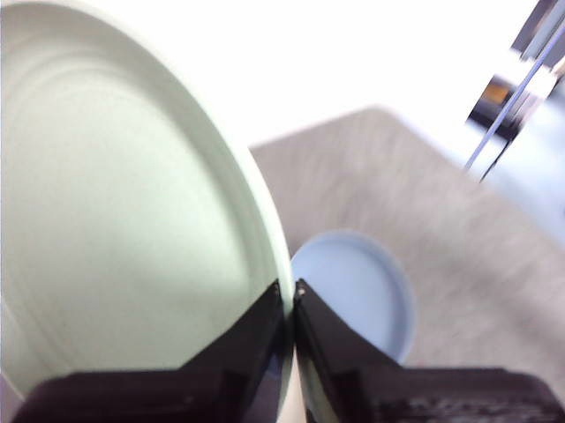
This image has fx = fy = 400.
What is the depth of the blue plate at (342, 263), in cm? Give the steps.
True span ≈ 17.9 cm
Opposite edges: (311, 239), (413, 330)
Span in the image = √((413 - 311)² + (330 - 239)²) = 137 px
Depth = focal length · true span / span in the image = 400 · 17.9 / 137 = 52.3 cm
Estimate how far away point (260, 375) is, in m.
0.085
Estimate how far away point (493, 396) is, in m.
0.053
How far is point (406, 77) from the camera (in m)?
1.035
